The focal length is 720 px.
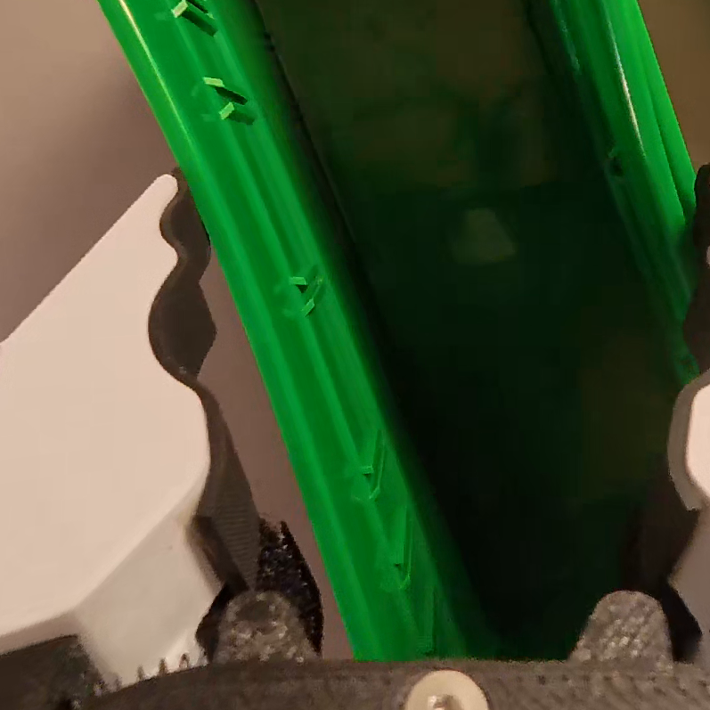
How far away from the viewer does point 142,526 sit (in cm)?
7.4

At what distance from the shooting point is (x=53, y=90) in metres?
0.30

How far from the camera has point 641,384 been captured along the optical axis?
0.21 metres

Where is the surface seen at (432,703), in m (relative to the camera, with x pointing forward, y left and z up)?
(0.057, -0.006, -0.025)

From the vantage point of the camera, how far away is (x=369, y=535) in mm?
159

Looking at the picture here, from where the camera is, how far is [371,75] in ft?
0.67

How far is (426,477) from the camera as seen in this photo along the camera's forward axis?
0.21 meters

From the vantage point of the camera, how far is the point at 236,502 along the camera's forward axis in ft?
0.27

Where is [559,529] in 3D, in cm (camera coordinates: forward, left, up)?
(22.9, -6.5, -5.2)

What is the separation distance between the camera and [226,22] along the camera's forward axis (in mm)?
162

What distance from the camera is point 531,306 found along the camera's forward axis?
211 mm

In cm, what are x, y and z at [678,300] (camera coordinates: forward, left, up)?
(13.3, -6.4, 1.1)
